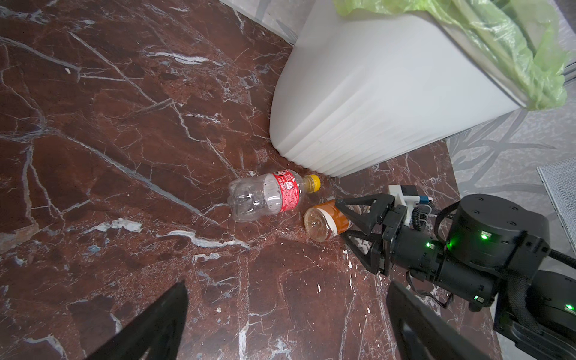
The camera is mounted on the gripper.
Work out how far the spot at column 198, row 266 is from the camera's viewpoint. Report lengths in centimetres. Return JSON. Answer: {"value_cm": 27.5}
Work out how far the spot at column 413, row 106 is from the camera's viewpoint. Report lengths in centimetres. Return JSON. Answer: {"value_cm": 21.1}
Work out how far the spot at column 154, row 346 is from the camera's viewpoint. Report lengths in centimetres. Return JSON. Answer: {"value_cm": 7.5}
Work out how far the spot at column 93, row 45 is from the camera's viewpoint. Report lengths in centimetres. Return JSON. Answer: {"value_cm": 29.8}
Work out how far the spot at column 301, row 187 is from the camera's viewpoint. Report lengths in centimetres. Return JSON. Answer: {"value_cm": 32.1}
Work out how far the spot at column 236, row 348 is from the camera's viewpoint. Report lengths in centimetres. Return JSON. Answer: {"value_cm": 26.6}
